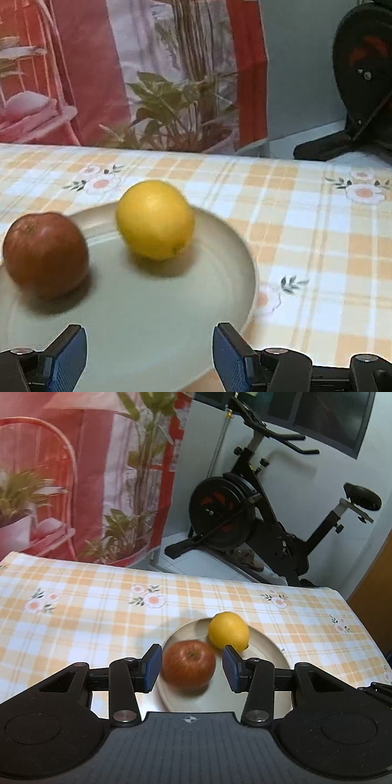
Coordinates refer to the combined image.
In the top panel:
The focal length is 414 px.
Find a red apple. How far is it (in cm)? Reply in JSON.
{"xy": [45, 254], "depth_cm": 27.4}
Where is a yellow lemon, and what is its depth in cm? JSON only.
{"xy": [156, 218], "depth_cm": 29.2}
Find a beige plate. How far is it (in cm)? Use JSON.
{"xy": [224, 286], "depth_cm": 28.1}
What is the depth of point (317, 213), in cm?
33.5
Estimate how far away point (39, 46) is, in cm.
68.0
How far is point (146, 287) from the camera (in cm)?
29.7
